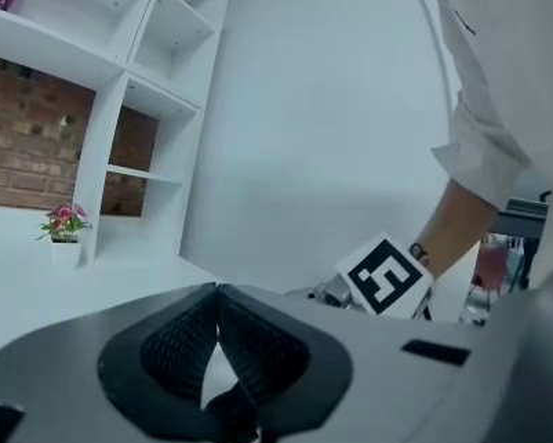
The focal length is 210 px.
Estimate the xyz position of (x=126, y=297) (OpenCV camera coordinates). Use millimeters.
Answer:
(-289, 170, 349)

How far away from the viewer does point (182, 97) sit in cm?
52.6

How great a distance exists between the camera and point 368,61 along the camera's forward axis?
1.834 feet

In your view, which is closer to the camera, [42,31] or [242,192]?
[42,31]

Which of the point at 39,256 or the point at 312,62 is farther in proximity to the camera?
the point at 312,62

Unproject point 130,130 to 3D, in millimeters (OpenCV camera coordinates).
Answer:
(-585, -362, 651)

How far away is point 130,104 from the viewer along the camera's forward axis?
52.0 centimetres

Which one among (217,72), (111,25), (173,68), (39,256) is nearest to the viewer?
(39,256)

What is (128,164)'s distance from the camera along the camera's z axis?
2.272ft

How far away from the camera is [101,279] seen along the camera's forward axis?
0.37m

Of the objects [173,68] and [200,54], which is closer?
[200,54]

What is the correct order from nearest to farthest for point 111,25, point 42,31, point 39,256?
point 42,31 → point 39,256 → point 111,25

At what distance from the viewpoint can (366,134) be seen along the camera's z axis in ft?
1.94

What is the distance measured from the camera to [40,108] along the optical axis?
0.32 m

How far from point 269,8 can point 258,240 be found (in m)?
1.02

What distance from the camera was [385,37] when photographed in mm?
525

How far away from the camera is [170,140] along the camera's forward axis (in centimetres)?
65.3

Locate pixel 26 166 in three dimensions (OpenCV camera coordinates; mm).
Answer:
(-766, -135, 338)

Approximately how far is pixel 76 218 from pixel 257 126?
662mm

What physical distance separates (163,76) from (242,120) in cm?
39.1

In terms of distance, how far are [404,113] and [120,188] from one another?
104.7cm

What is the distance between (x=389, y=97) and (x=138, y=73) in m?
0.72

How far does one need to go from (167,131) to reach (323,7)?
808 millimetres
